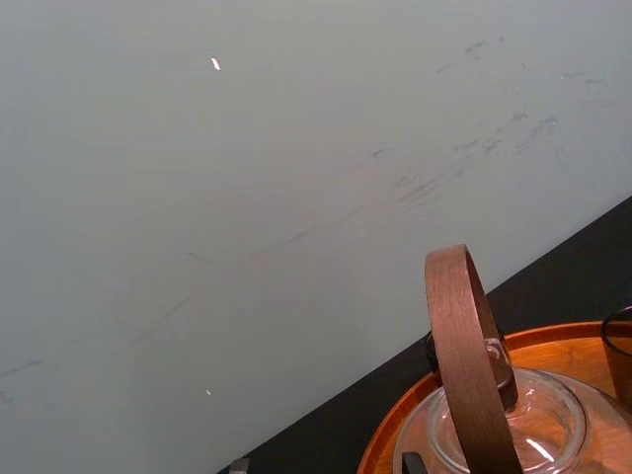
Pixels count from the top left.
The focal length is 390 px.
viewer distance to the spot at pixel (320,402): 0.44 m.
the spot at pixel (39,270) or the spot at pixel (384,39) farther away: The spot at pixel (384,39).
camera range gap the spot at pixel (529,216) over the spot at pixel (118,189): 0.17 m.
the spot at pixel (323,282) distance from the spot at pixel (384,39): 0.25 m.
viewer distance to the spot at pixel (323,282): 0.41 m.
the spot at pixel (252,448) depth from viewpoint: 0.42 m.
